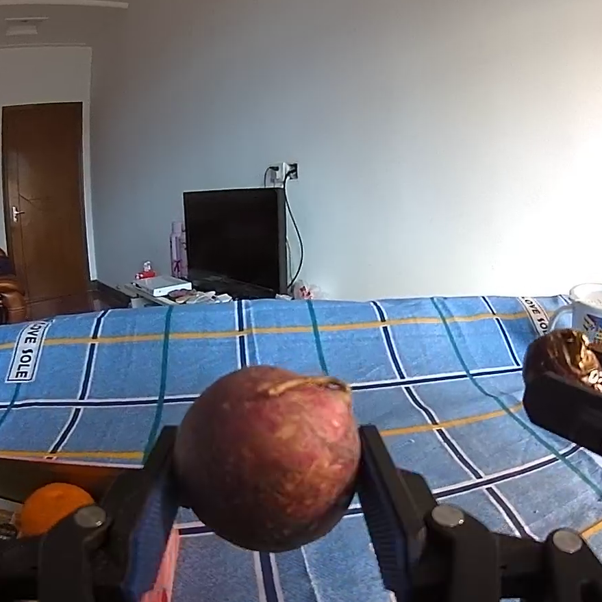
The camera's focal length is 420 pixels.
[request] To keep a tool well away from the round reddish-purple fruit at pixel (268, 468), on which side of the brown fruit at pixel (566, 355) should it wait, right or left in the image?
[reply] right
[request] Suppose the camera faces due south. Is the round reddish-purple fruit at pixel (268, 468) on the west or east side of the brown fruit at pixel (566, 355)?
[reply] east
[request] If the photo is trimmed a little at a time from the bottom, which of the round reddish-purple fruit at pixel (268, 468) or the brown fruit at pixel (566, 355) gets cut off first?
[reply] the round reddish-purple fruit
